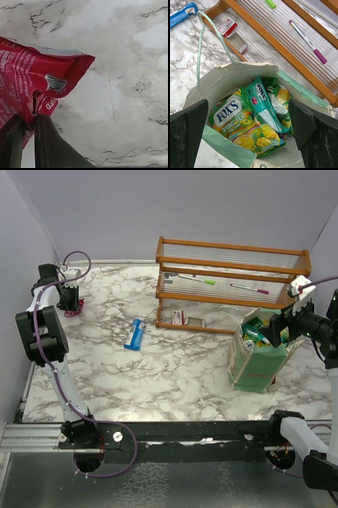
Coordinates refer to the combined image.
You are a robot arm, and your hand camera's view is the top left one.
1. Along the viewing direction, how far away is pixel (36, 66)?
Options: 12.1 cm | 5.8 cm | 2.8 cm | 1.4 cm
12.1 cm
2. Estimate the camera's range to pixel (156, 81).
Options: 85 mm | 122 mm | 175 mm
175 mm
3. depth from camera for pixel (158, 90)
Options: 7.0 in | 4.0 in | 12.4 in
7.0 in
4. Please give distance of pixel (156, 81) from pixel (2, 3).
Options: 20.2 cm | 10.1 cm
10.1 cm
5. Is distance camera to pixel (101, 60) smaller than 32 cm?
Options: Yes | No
Yes
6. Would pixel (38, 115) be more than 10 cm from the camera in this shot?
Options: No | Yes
Yes
